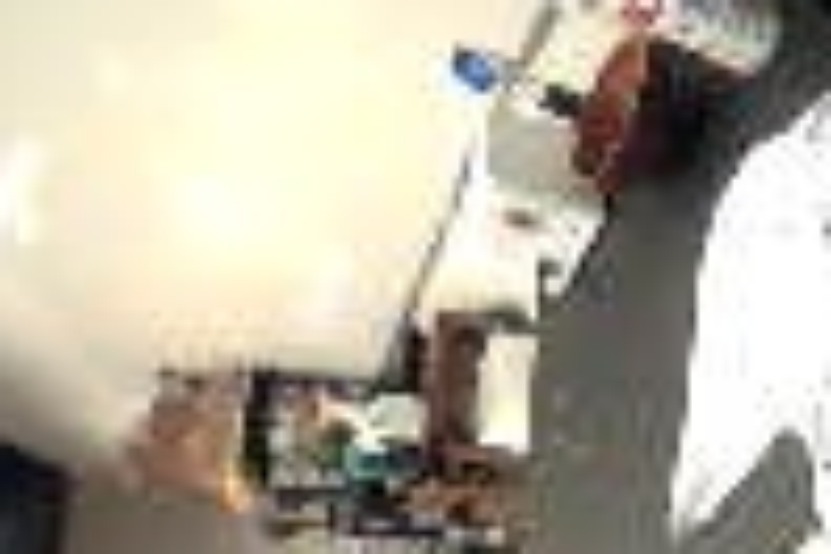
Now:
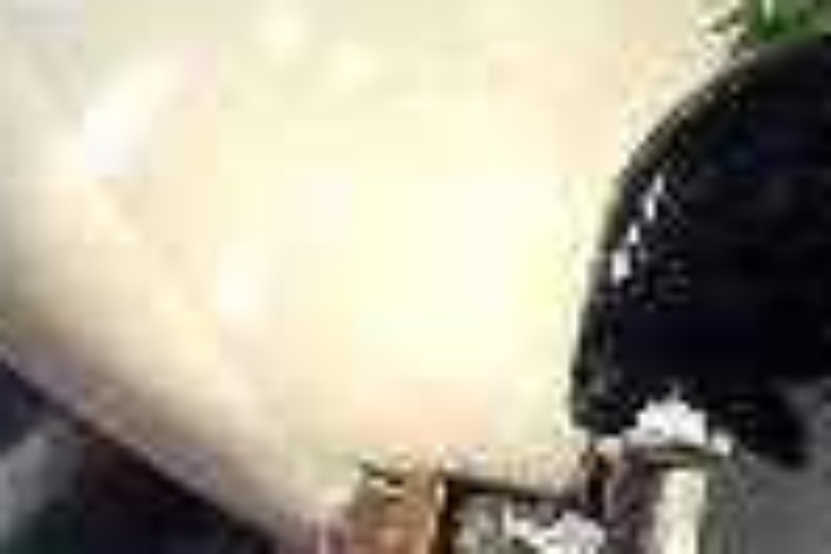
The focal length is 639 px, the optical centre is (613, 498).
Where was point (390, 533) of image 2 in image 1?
[195, 440]
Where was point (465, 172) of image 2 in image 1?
[269, 11]
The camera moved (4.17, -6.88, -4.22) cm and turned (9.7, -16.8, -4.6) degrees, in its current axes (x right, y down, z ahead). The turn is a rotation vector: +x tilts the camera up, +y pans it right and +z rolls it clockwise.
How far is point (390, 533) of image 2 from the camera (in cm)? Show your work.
Match in image 1: (195, 440)
Lens distortion: too large to triangulate
Estimated depth ≈ 261.8 cm
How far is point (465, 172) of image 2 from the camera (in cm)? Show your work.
Match in image 1: (269, 11)
Lens distortion: too large to triangulate
Estimated depth ≈ 107.0 cm
